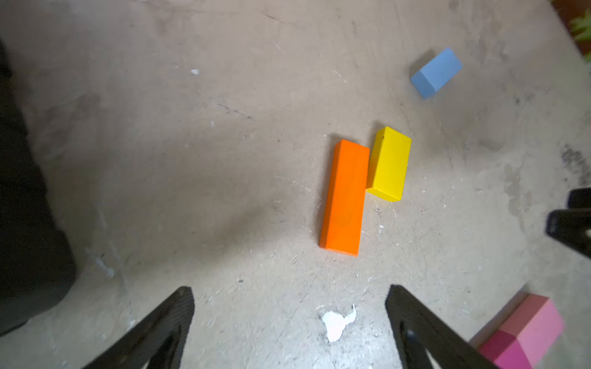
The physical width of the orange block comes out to 3 cm.
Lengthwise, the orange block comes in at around 9 cm.
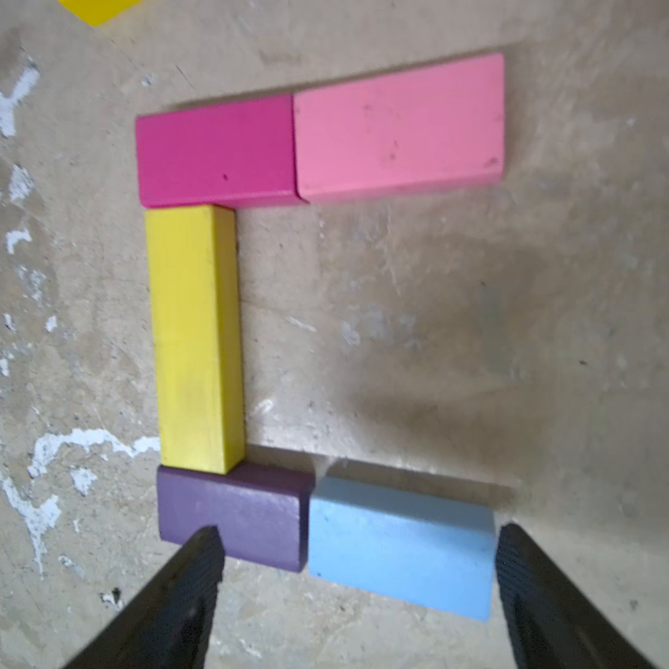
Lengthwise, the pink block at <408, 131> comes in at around 6 cm.
